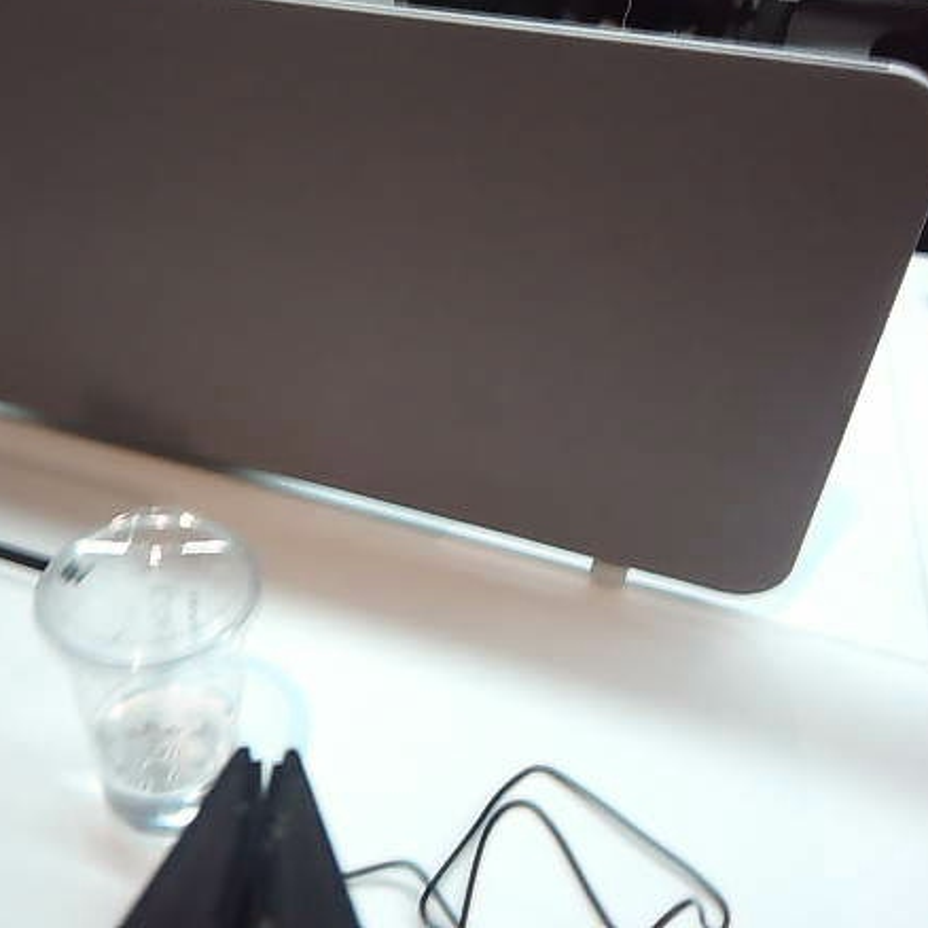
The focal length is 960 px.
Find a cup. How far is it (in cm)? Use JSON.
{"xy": [145, 604], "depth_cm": 41.2}
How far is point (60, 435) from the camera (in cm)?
76.6
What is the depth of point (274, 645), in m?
0.587
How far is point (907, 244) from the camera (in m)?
0.451
